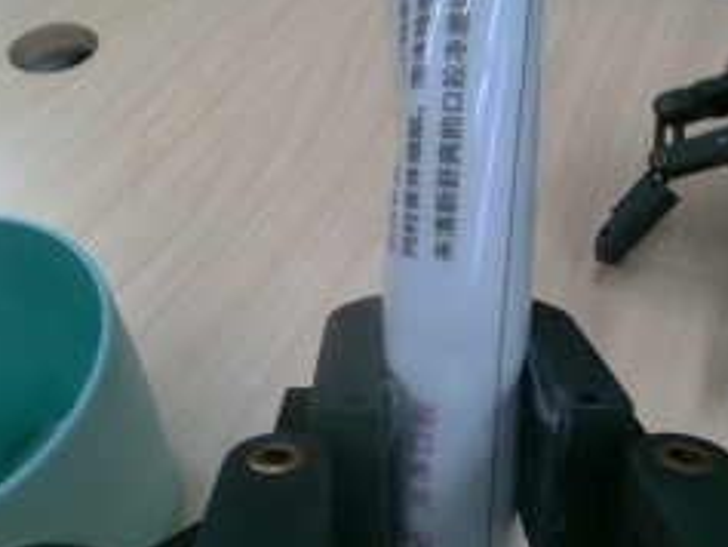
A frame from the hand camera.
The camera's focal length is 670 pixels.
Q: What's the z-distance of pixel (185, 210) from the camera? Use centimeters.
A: 31.5 centimeters
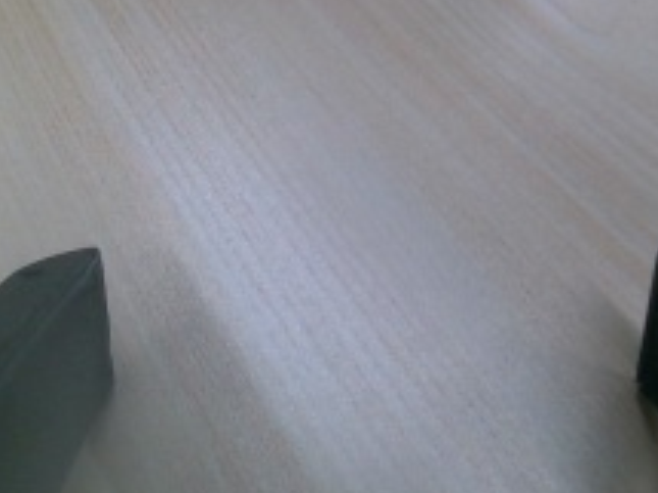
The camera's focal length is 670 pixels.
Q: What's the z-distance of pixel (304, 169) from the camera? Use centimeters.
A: 12.1 centimeters
